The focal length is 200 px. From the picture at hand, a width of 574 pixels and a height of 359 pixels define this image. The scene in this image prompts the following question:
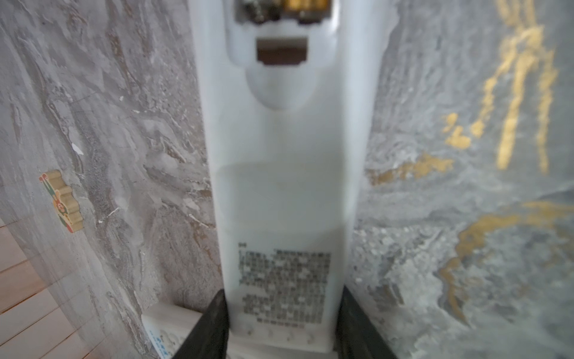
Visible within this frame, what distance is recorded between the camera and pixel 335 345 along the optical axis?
3.42 inches

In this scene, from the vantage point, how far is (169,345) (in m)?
0.149

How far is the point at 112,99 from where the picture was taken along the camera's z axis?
0.375 ft

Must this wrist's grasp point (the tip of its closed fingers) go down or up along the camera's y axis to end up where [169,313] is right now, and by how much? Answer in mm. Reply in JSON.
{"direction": "down", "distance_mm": 38}

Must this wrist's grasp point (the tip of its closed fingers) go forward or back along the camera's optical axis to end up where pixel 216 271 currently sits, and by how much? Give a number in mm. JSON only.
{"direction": "forward", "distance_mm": 37}

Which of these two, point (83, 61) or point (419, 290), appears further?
point (83, 61)

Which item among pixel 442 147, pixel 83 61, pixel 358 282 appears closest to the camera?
pixel 442 147

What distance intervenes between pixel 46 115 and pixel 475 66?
0.250m

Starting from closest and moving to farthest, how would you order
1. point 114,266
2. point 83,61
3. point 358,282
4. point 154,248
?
1. point 358,282
2. point 83,61
3. point 154,248
4. point 114,266

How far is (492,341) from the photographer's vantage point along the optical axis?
2.90 inches

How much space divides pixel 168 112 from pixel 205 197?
0.144ft

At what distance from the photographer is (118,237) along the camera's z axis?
17.4 centimetres

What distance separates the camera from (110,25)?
0.097 metres

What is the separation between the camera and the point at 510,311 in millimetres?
68

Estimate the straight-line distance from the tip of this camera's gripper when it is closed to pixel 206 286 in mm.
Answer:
73

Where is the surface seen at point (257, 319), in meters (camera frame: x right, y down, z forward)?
(-0.009, 0.051, 0.082)

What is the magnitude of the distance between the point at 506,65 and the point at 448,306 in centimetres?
7.6

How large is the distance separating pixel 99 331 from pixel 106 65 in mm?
424

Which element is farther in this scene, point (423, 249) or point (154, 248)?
point (154, 248)

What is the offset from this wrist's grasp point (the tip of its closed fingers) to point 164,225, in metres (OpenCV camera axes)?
(-0.079, -0.025, 0.043)

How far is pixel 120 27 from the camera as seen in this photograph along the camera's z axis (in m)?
0.094

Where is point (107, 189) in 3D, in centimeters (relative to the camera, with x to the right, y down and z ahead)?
(-13.2, 0.3, 15.3)

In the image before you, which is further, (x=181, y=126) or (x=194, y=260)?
(x=194, y=260)

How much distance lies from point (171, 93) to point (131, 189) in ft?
0.264

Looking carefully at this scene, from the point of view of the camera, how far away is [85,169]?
15.6cm

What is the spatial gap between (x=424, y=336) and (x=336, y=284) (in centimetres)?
5.0

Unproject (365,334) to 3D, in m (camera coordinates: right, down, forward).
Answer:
(0.028, 0.046, 0.066)
